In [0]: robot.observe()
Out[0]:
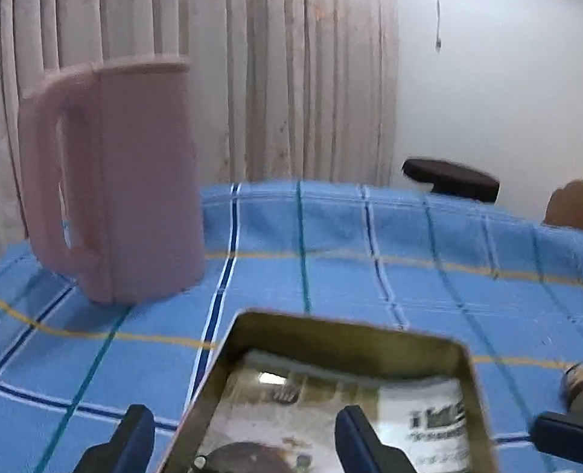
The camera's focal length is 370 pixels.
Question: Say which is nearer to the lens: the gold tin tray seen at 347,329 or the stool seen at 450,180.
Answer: the gold tin tray

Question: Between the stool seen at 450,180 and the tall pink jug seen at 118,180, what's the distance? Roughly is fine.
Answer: 208cm

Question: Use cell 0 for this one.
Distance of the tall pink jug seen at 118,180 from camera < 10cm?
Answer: no

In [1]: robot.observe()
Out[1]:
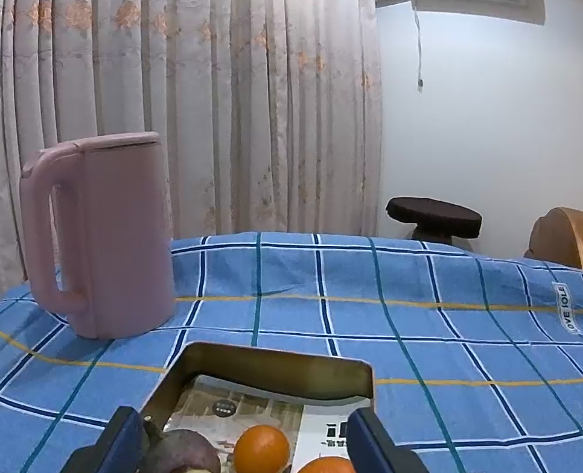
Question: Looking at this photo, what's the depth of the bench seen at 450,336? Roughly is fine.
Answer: 39cm

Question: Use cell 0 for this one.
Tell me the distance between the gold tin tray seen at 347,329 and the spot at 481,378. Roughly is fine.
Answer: 12cm

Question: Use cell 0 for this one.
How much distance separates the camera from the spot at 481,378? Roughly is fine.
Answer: 24cm

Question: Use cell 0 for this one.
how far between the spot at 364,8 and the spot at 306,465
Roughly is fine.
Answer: 235cm

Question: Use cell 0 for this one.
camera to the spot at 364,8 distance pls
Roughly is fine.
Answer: 191cm

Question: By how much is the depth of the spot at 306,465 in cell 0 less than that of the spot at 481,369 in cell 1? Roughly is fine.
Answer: 16cm

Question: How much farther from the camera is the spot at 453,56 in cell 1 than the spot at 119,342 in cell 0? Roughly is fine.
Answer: 204cm

